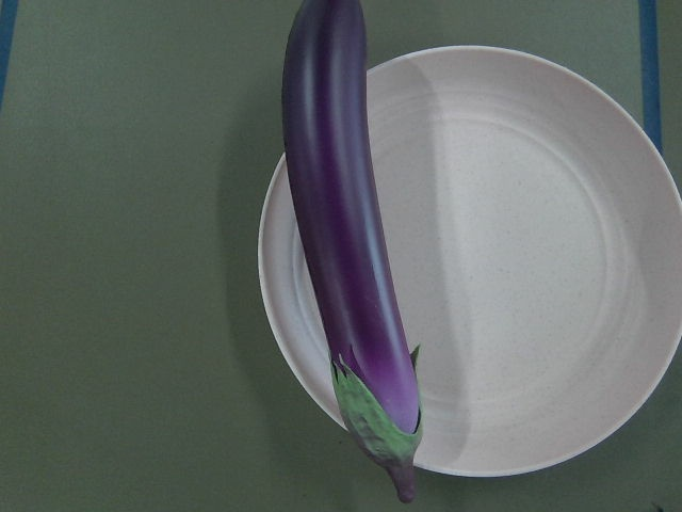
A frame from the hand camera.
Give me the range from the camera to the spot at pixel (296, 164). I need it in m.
0.232 meters
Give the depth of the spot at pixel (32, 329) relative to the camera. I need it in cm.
28.6 centimeters
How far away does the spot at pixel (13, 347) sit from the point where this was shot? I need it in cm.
28.5 centimeters
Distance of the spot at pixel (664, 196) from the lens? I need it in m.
0.269 meters
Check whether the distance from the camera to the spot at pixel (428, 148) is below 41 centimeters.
yes
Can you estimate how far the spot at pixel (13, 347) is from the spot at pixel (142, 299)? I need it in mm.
79 millimeters
